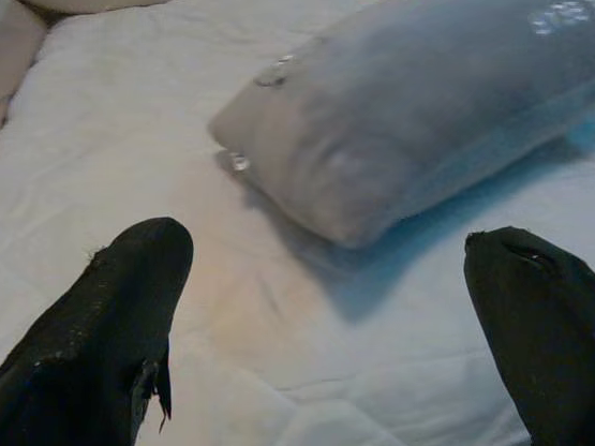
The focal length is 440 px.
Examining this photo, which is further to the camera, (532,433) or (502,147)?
(502,147)

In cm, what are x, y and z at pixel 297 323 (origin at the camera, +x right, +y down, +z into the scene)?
(0.0, 7.7, 33.9)

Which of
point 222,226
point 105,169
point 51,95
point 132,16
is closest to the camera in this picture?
point 222,226

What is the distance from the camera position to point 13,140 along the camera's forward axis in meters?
0.62

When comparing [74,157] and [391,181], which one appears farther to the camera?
[74,157]

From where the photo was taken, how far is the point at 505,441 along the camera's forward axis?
1.083 feet

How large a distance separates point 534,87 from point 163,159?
0.40 metres

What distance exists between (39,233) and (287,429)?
0.33 metres

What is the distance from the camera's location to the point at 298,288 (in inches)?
14.18

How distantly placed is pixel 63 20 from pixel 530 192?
3.700 ft

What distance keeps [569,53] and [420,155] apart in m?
0.17

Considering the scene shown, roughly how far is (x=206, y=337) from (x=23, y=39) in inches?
34.82

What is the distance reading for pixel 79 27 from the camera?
1.00 metres

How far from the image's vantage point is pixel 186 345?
1.090ft

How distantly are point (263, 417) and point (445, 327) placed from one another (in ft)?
0.49

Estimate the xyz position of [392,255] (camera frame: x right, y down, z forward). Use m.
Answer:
(0.080, 0.028, 0.374)

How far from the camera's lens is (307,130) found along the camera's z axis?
0.30 meters

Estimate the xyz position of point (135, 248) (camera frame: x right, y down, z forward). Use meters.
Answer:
(-0.030, 0.005, 0.082)

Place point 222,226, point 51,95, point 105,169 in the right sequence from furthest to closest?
point 51,95, point 105,169, point 222,226

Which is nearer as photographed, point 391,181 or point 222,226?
point 391,181

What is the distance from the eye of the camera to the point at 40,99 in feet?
2.38

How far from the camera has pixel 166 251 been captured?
90 mm

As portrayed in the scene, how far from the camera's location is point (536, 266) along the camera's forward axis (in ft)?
0.25
